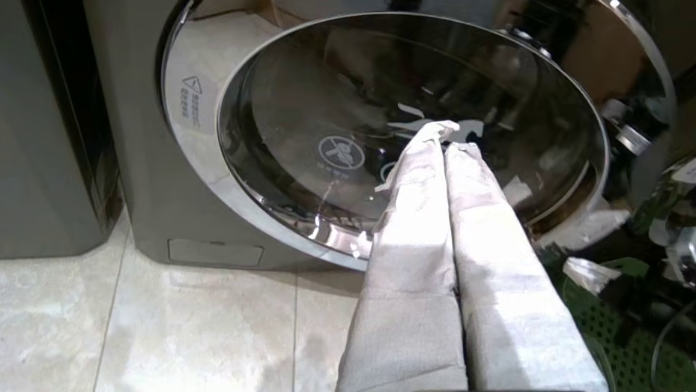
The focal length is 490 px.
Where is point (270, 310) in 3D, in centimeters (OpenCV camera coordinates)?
(-16.6, 24.6, 107.1)

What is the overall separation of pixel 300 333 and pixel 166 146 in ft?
1.943

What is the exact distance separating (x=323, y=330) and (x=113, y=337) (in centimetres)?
40.5

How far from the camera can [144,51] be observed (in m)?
0.472

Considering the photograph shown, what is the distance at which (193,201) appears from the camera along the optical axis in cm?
71.2

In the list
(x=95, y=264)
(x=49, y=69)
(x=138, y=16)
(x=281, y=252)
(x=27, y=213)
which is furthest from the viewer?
(x=95, y=264)

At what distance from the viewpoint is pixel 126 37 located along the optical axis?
45.7 cm

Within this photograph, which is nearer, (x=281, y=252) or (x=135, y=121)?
(x=135, y=121)

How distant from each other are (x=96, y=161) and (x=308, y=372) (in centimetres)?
57.6

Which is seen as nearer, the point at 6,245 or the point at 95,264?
the point at 6,245

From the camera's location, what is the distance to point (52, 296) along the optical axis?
992 millimetres

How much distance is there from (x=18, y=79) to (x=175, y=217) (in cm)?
29.0

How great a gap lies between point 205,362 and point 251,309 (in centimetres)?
13.4

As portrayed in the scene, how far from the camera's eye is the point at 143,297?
3.376ft

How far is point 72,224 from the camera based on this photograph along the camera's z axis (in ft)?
2.539

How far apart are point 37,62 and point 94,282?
64.3 cm

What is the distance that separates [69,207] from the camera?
28.71 inches

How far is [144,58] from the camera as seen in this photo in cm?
48.1

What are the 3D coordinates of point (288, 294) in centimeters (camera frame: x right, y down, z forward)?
(-13.0, 21.7, 109.7)

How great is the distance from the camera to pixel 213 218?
0.761 meters

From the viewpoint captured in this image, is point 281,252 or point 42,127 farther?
point 281,252

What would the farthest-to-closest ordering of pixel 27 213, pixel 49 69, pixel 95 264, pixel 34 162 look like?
1. pixel 95 264
2. pixel 27 213
3. pixel 34 162
4. pixel 49 69

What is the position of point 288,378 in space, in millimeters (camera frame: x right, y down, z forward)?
(-119, 369, 1005)
